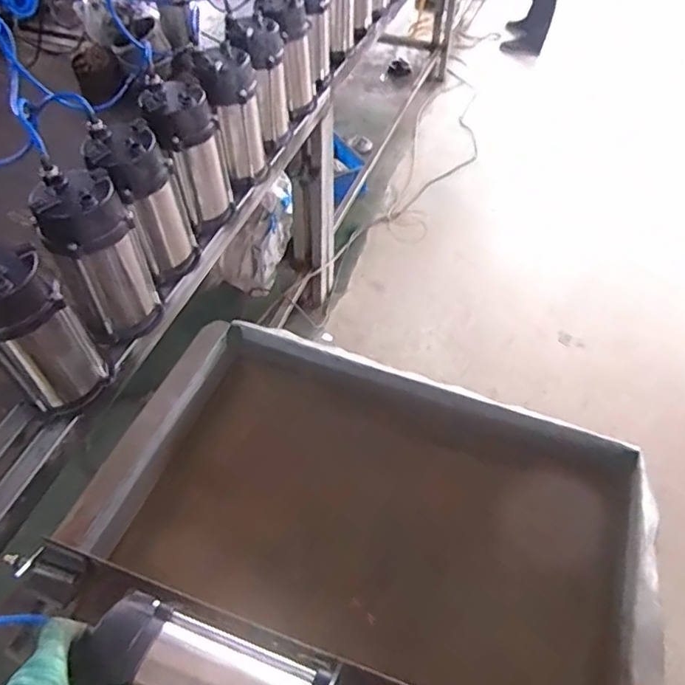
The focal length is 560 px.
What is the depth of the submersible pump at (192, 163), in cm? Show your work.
Edges: (152, 76), (223, 224)
Real size ≈ 31.0 cm
Apparent size = sqrt((223 - 152)^2 + (224 - 76)^2) = 164 px
Distance from the camera = focal length * real size / apparent size = 560 * 31.0 / 164 = 105.9 cm
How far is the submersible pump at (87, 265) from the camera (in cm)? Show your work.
Edges: (51, 164), (141, 336)
Real size ≈ 30.6 cm
Apparent size = sqrt((141 - 51)^2 + (336 - 164)^2) = 194 px
Distance from the camera = focal length * real size / apparent size = 560 * 30.6 / 194 = 88.3 cm
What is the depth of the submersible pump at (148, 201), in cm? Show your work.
Edges: (96, 118), (195, 265)
Real size ≈ 30.7 cm
Apparent size = sqrt((195 - 96)^2 + (265 - 118)^2) = 177 px
Distance from the camera = focal length * real size / apparent size = 560 * 30.7 / 177 = 97.1 cm
